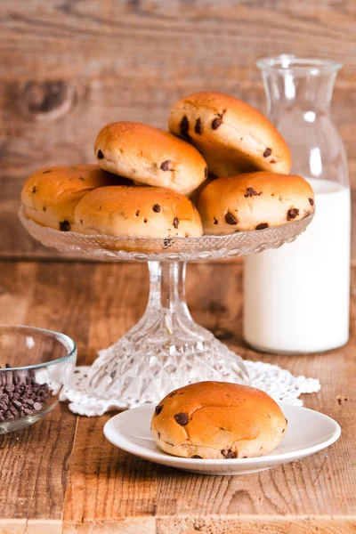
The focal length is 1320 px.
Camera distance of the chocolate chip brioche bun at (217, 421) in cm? 86.7
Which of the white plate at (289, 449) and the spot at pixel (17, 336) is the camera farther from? spot at pixel (17, 336)
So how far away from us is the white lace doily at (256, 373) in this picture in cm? 109.0
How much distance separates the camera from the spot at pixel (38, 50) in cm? 146.5
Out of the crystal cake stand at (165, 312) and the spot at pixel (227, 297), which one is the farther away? spot at pixel (227, 297)
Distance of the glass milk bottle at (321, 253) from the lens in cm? 114.5
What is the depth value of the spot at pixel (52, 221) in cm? 100.5
